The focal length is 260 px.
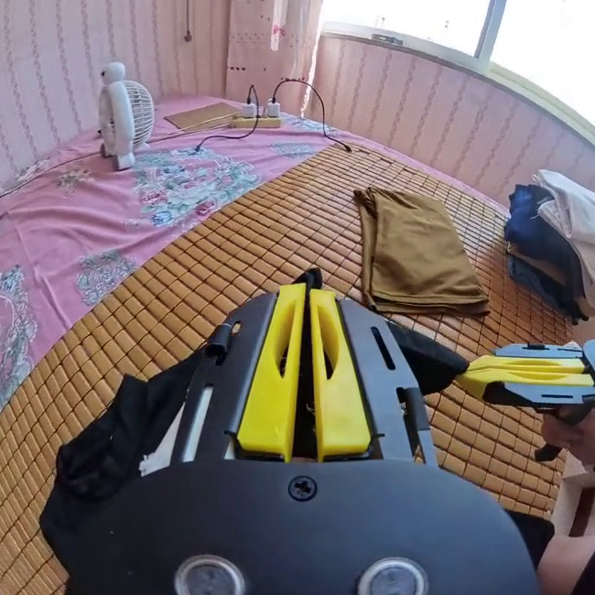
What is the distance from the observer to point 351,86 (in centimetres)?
106.4

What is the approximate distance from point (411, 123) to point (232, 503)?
1.478m

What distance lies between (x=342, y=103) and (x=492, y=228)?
1.110m

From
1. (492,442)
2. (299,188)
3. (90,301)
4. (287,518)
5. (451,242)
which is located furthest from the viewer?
(299,188)

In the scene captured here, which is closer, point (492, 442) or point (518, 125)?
point (492, 442)

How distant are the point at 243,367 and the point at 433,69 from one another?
142.6 centimetres

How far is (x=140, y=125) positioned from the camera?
1.786ft

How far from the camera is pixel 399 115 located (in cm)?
105.0

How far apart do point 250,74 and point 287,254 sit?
147.7 centimetres

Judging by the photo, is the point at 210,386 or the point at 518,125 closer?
the point at 210,386

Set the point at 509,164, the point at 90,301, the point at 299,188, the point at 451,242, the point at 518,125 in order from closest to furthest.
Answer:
the point at 90,301
the point at 451,242
the point at 299,188
the point at 518,125
the point at 509,164

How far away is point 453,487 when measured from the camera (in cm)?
4.3

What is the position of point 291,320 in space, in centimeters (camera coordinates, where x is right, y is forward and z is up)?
(-0.3, 10.7, -1.0)

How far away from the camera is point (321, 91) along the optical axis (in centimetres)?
116.5

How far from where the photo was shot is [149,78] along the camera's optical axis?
95.0cm

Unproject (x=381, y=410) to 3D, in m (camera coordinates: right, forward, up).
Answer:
(0.024, 0.068, -0.033)

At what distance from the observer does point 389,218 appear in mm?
477

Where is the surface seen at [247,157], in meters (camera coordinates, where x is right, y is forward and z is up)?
(-0.142, 0.643, 0.382)

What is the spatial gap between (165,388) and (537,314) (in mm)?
681

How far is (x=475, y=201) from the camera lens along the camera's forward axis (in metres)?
0.620

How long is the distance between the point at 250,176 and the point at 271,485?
646 millimetres

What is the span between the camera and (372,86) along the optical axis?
1012 millimetres

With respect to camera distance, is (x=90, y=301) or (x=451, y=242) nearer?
(x=90, y=301)
